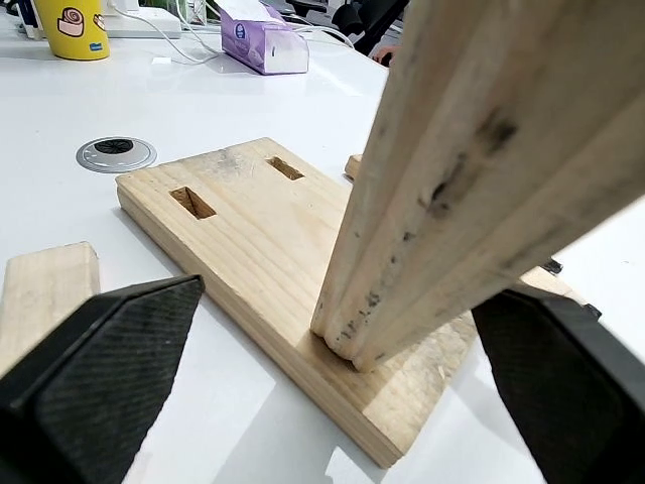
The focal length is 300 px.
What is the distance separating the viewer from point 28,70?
35.0cm

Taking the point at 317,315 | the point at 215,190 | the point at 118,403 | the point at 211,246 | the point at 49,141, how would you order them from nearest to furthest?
the point at 118,403
the point at 317,315
the point at 211,246
the point at 215,190
the point at 49,141

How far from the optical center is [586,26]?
0.04 meters

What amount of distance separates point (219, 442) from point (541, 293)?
13.3cm

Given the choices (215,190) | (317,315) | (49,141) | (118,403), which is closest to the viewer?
(118,403)

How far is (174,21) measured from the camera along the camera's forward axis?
530 mm

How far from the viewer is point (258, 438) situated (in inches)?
5.29

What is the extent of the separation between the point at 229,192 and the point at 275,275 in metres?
0.08

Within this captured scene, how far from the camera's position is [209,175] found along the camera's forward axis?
223mm

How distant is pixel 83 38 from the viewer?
1.261 feet

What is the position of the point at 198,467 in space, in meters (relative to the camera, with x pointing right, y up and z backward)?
(-0.054, -0.083, -0.125)

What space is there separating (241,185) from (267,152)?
5.5cm

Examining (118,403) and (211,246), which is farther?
(211,246)

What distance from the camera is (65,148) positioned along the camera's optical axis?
0.26 m

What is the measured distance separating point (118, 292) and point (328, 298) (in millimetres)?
68

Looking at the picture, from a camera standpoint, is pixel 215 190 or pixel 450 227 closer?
pixel 450 227

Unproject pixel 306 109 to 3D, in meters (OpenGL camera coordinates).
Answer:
(-0.031, 0.213, -0.421)

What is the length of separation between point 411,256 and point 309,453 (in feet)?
0.36

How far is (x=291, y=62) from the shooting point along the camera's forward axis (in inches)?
19.88

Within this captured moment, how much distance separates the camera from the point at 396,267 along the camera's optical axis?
0.08m

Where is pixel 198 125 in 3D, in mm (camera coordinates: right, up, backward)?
(-141, 148, -327)

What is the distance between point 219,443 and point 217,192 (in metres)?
0.15

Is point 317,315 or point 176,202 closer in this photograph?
point 317,315
